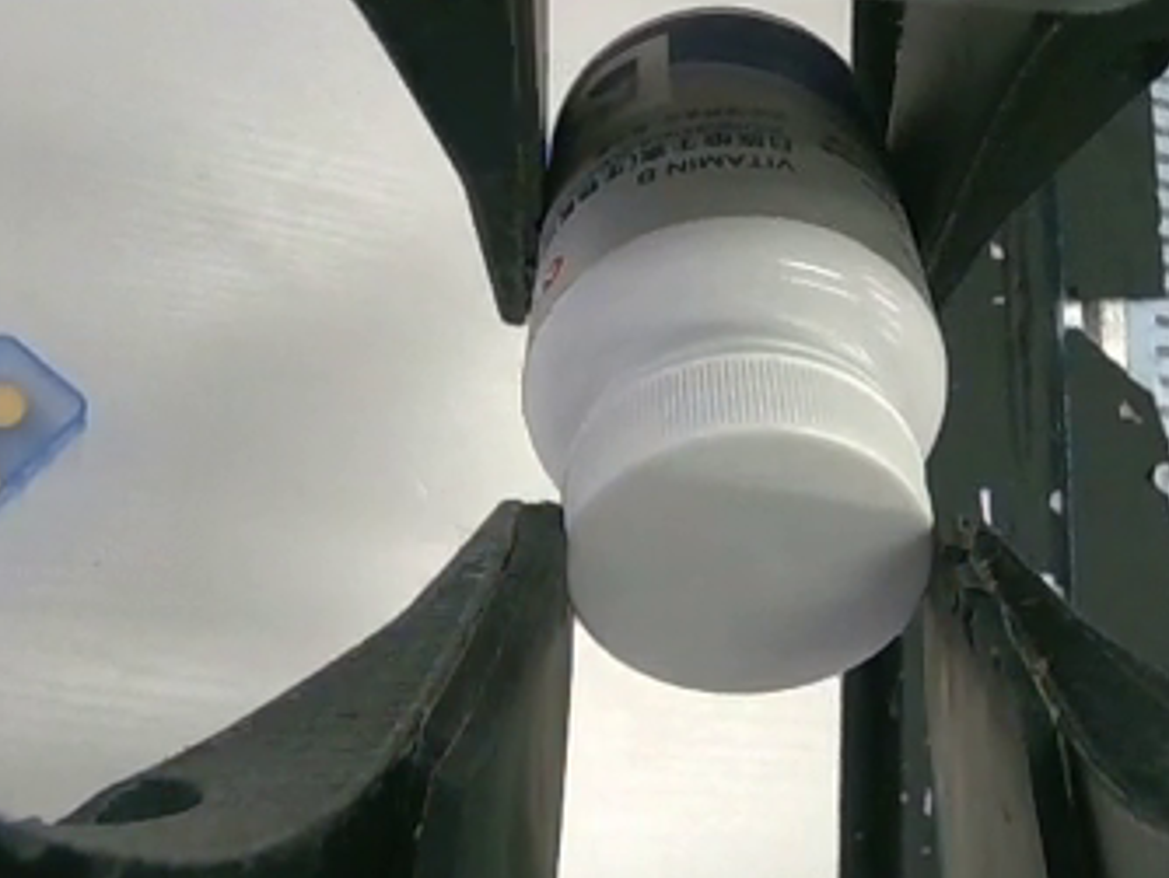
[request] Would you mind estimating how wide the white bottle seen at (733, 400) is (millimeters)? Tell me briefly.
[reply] The real-world width of the white bottle seen at (733, 400) is close to 47mm.
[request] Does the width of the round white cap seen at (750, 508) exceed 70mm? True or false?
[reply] false
